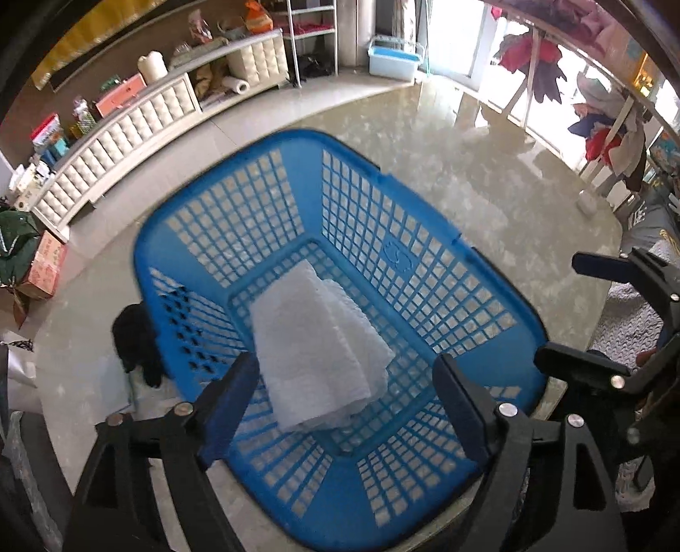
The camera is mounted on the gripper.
real distance the blue plastic basket near x=430, y=271 to the folded white waffle-weave towel near x=318, y=344 = 9.2cm
the folded white waffle-weave towel near x=318, y=344 distance from lens = 18.0cm
the point at x=252, y=368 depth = 10.2cm
